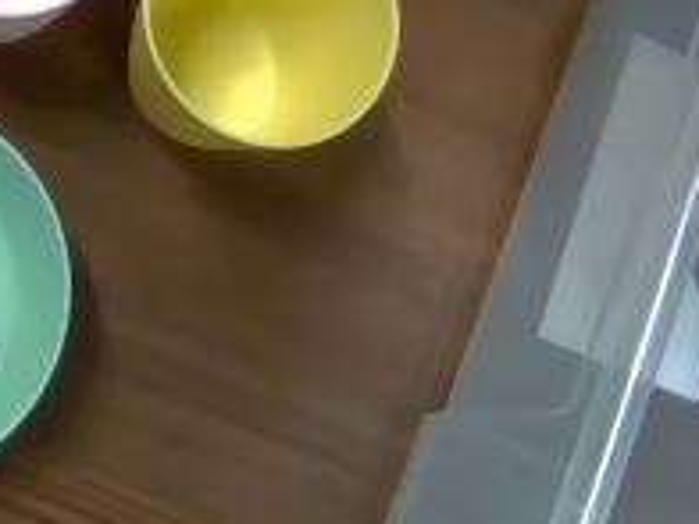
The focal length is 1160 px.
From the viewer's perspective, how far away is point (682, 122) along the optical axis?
1.053 ft

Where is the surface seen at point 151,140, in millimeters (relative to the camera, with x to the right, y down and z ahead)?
(-69, -42, 395)

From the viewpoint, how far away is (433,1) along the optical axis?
435 mm

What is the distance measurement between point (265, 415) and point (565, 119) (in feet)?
0.48

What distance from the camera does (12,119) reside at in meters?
0.38

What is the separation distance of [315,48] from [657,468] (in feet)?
0.67

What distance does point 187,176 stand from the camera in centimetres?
39.9

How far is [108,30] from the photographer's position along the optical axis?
39.1 cm

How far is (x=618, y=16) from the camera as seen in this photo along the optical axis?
414mm

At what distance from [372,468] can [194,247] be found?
100 millimetres

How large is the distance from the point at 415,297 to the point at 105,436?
0.12 meters

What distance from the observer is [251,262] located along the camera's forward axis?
40.6cm

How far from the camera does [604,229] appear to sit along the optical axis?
35.3 centimetres

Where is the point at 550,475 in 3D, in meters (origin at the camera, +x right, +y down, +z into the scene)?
(0.049, 0.055, 0.312)

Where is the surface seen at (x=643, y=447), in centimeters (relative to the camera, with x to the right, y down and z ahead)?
(10.5, 6.8, 45.4)

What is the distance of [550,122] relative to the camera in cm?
43.6
